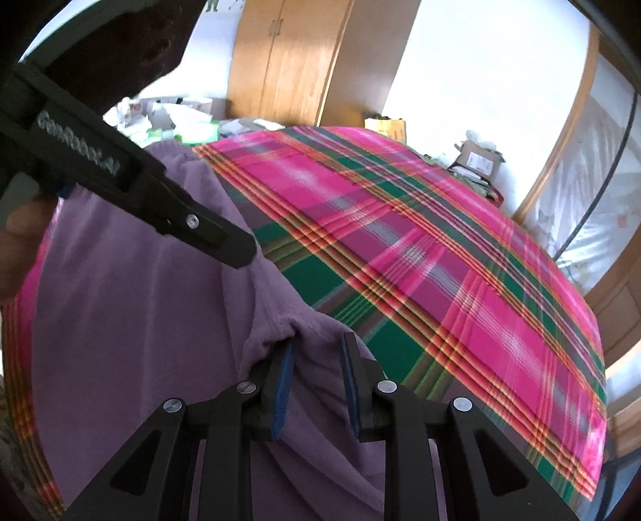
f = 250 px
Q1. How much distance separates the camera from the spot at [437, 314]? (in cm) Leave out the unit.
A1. 17.9

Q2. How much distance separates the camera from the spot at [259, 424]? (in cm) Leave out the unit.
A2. 6.3

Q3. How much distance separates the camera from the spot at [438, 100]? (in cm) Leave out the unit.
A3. 96.5

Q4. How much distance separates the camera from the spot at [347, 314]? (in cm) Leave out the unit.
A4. 16.2

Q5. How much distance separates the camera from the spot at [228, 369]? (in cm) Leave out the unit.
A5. 11.5

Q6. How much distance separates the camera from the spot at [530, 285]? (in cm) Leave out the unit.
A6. 25.2

